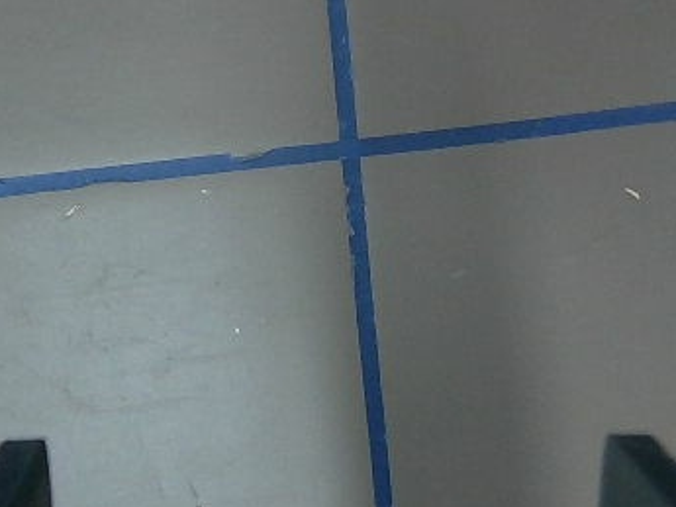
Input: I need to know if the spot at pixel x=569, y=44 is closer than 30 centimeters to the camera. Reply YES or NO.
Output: NO
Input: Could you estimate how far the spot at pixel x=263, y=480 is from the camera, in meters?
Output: 0.511 meters
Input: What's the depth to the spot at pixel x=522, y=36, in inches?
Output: 19.2 inches
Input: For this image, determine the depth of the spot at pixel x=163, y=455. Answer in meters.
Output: 0.506 meters
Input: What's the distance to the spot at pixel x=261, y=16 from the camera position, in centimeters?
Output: 47.7 centimeters
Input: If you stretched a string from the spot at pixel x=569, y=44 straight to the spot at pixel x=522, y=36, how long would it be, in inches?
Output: 1.0 inches
